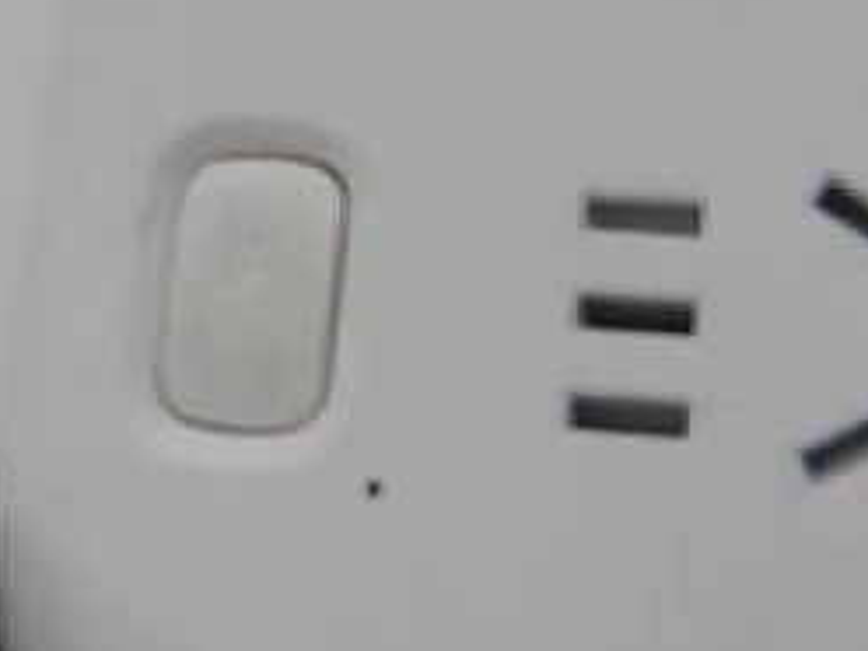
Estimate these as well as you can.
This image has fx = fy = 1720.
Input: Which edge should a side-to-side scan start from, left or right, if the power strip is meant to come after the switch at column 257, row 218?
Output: Left
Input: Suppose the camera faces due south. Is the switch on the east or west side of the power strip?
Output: East
